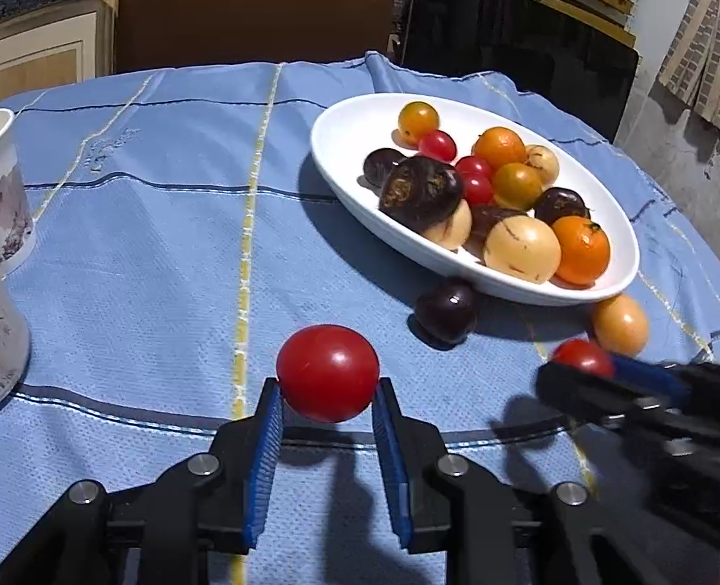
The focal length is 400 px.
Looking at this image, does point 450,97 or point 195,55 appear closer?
point 450,97

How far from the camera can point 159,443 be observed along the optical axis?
133 millimetres

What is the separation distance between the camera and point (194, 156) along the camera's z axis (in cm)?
27.3

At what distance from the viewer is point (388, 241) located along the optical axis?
0.676ft

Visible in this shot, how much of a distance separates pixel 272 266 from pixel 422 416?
0.358 ft

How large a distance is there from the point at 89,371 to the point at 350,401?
0.12 metres

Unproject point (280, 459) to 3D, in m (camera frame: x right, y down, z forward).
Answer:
(-0.029, 0.064, 0.140)

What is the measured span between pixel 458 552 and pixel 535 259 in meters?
0.17

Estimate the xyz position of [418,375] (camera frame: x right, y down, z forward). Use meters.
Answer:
(0.027, 0.038, 0.179)

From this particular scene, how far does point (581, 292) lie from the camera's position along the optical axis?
0.18 m

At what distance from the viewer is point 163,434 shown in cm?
13.6

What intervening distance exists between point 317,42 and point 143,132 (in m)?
0.94

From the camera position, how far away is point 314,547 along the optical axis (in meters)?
0.12

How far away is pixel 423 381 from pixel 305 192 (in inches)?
5.94

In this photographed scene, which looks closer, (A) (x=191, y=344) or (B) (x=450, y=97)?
(A) (x=191, y=344)

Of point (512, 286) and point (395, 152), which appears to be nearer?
point (512, 286)

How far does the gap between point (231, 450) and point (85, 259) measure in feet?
0.56

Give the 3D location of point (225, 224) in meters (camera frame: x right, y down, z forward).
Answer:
(-0.080, -0.041, 0.224)

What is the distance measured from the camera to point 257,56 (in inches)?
39.26

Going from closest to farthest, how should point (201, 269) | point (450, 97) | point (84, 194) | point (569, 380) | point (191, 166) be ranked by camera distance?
point (569, 380) < point (201, 269) < point (84, 194) < point (191, 166) < point (450, 97)

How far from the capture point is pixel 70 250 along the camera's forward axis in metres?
0.19

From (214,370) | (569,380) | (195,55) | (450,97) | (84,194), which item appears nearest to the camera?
(569,380)

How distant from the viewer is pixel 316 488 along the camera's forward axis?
5.32 inches
